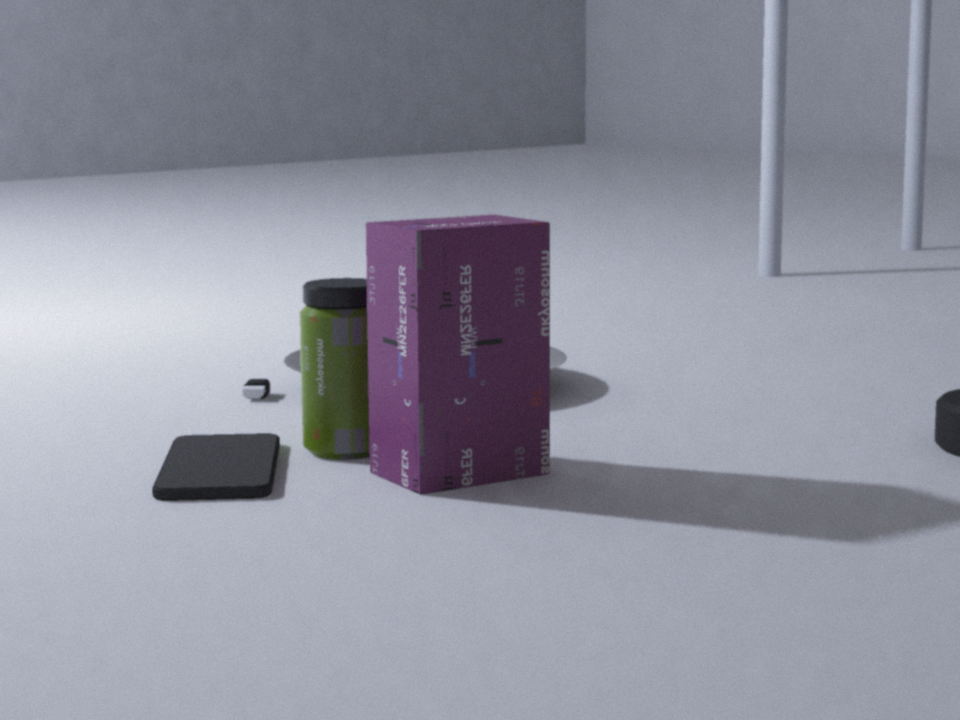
How much extra distance from the camera does the plug at (256,389) have compared with the phone at (218,467) in centimeters? Answer: Roughly 24.8 cm
Give the depth of the jar at (335,368) relative to the camera. Give it in centimeters. Answer: Roughly 111.7 cm
The point at (294,425) — depth in centimeters? Answer: Roughly 124.3 cm
Give the 3D distance separating the jar at (335,368) and the plug at (256,389). Give it in centimeters. Answer: Roughly 22.8 cm
